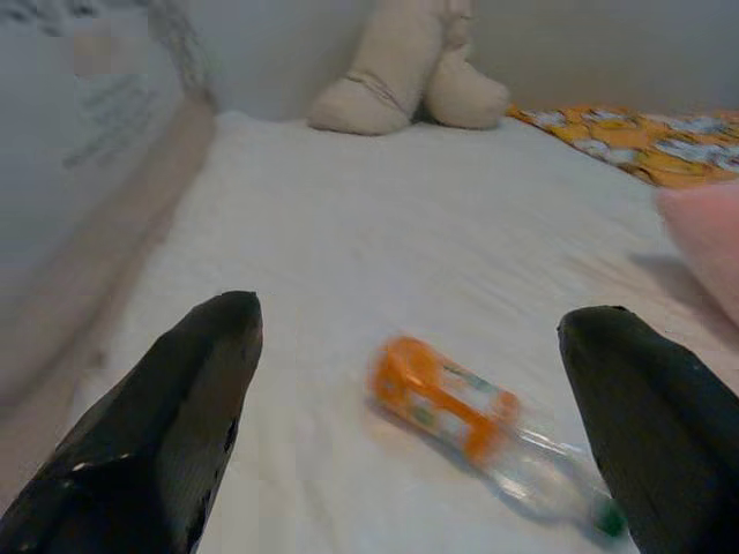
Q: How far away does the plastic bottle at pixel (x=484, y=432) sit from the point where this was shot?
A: 30.8 cm
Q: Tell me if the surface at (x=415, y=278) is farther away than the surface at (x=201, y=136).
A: nope
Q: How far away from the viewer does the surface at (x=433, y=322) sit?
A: 46.3 cm
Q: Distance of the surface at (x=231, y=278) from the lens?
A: 51.9 cm
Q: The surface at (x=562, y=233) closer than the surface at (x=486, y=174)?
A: yep
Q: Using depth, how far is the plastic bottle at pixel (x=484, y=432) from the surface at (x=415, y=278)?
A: 24.8 cm
